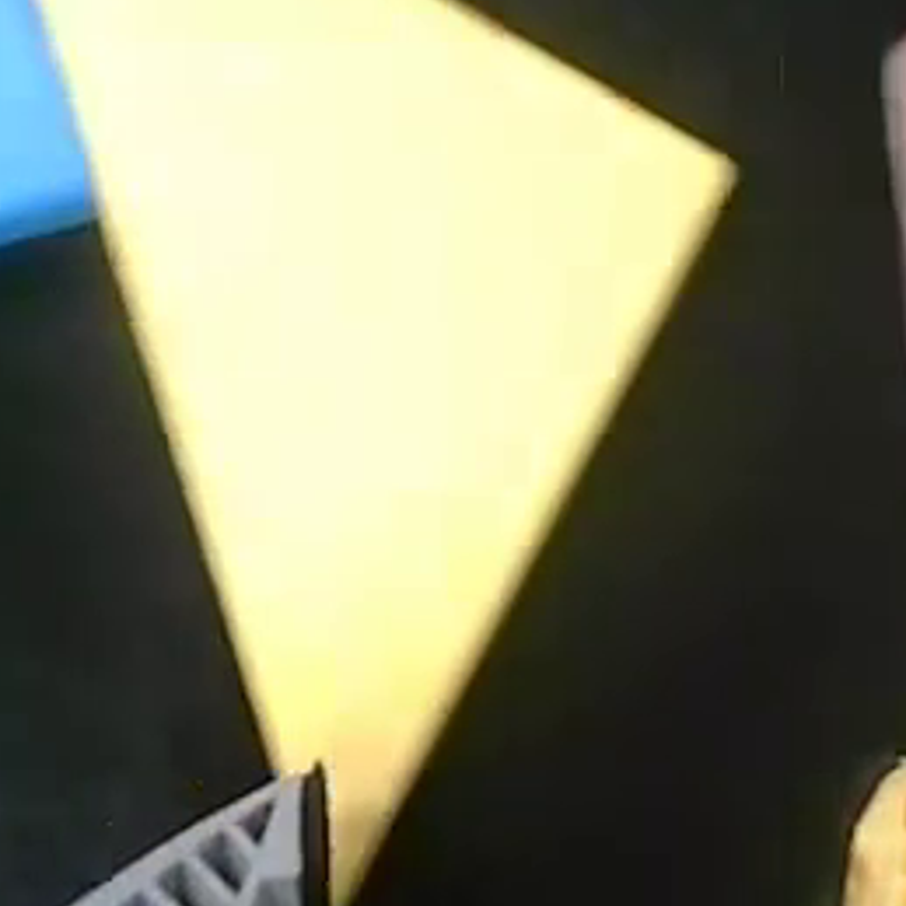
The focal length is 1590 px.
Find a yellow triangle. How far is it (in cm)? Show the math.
Location: (404, 243)
Edge pixels: (141, 335), (718, 155)
Span in pixels = sqrt((718 - 141)**2 + (335 - 155)**2) = 604 px
Physical span ~ 5.0 cm
Depth = focal length * physical span / span in pixels = 1590 * 5.0 / 604 = 13.2 cm
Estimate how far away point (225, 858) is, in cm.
11.6
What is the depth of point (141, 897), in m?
0.110
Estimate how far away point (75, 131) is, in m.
0.128
